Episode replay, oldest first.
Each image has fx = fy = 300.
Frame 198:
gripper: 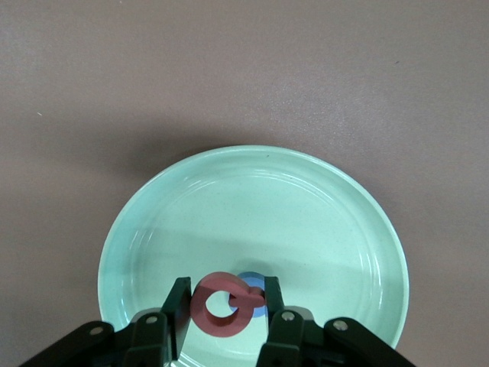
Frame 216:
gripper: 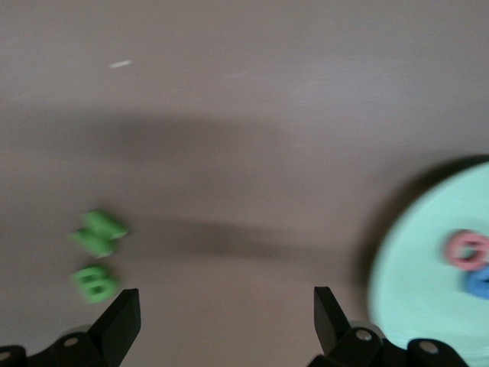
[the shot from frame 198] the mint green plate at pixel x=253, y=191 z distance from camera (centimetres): 19.7
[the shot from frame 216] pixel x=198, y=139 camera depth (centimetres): 22.0
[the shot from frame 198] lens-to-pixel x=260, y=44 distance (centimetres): 18.6
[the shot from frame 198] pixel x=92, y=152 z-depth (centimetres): 19.9
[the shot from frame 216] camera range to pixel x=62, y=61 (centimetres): 20.7
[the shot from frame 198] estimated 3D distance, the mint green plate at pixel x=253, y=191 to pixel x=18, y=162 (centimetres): 16.2
